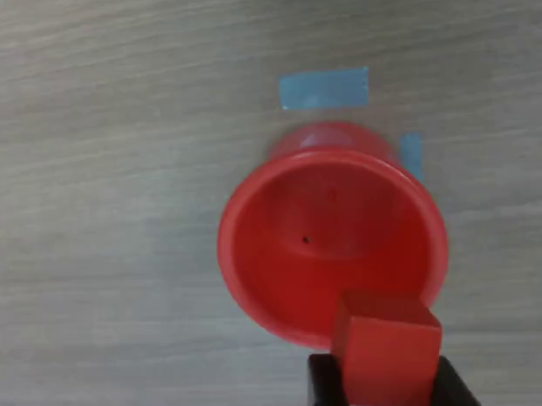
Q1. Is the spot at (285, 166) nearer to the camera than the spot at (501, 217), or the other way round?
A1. the spot at (285, 166)

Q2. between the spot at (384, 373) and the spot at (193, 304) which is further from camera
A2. the spot at (193, 304)

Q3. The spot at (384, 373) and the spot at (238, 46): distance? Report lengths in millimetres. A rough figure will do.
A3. about 179 mm

